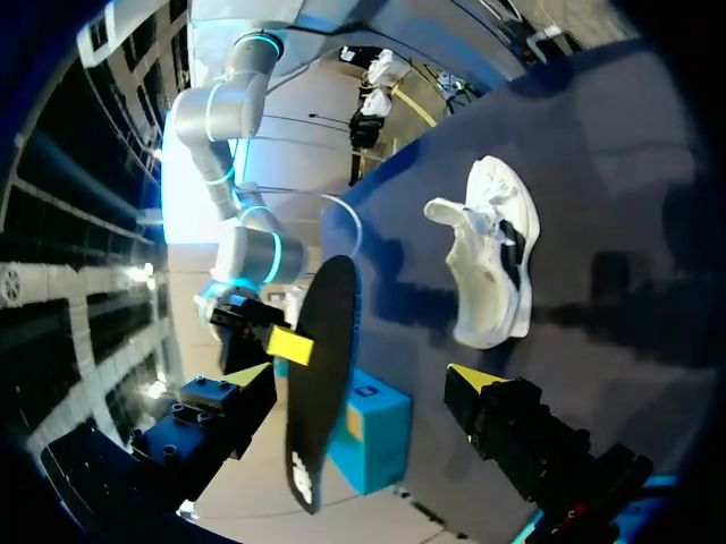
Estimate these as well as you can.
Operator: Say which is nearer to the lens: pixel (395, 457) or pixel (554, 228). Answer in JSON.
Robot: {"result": "pixel (554, 228)"}
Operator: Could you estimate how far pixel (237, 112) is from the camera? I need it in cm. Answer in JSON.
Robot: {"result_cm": 30.5}
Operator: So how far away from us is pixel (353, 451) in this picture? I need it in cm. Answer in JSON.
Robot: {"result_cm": 66.8}
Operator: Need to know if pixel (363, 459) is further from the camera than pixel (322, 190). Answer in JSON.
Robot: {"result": false}
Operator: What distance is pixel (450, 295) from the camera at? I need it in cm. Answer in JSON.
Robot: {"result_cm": 44.5}
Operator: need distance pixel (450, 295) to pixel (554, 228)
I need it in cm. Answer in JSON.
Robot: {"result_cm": 23.9}
